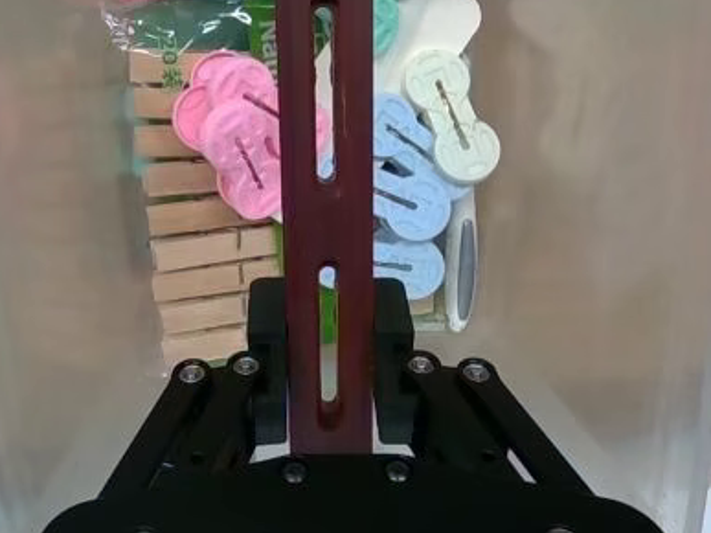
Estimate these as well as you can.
### Given the surface at <485, 204> and the surface at <186, 146>, return the one closer to the camera.
surface at <186, 146>

### At what distance from the camera does the surface at <406, 261> appear? In m, please.
0.284

### Work out how far the surface at <445, 74> is from the surface at <182, 493>. In m, please.
0.209

### Can you tell how far the surface at <462, 171> is from the camera? In m, please.
0.274

### Roughly how much farther back than the surface at <182, 493> is the surface at <445, 74>? In m, please.
0.170

### Estimate the real-world distance between the surface at <186, 146> and the surface at <114, 524>. In m, please.
0.192

### Please report the distance between the lens and the surface at <114, 524>. In m, please.
0.099

